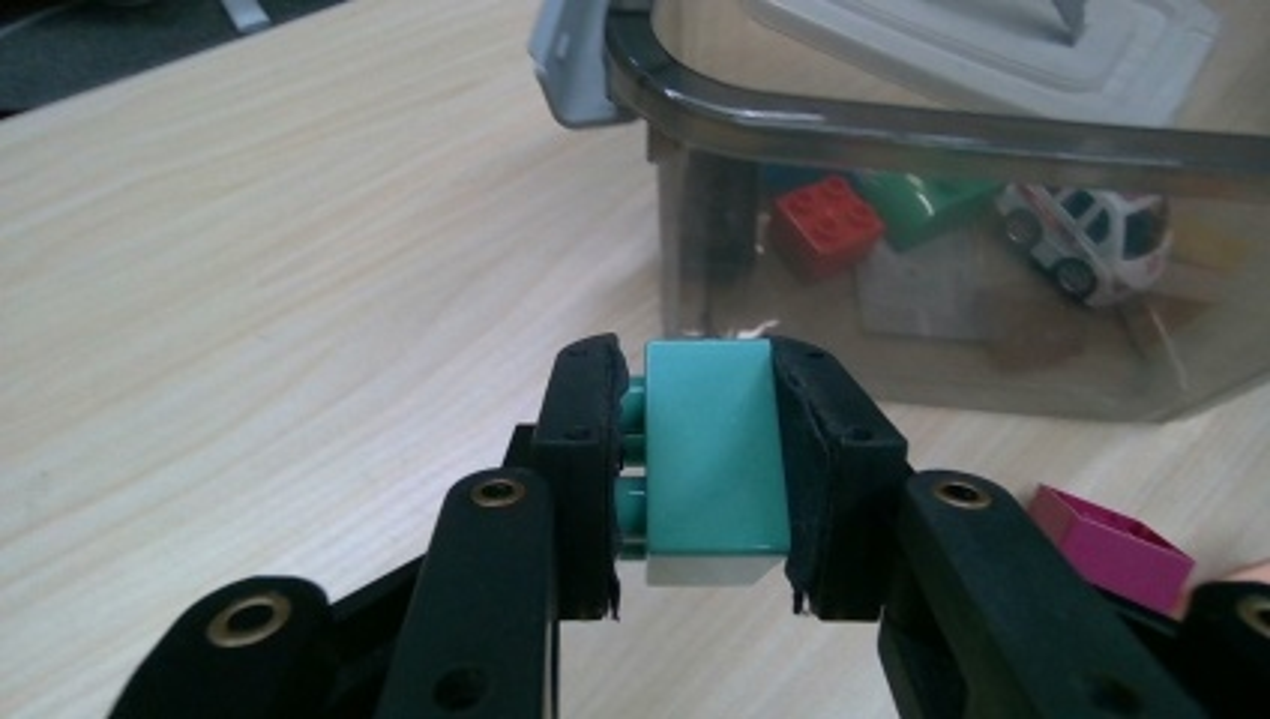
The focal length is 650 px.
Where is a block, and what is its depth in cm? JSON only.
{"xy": [717, 537], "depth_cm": 8.9}
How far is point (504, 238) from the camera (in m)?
0.279
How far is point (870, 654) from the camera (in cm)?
19.2
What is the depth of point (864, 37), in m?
0.354
